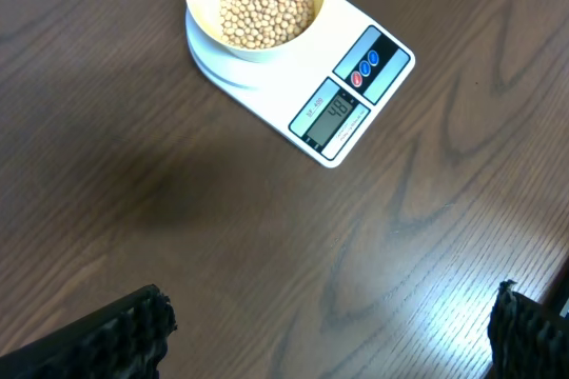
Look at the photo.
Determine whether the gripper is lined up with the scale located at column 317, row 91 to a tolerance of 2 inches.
yes
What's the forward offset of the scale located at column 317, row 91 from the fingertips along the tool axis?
It's 28.0 centimeters.
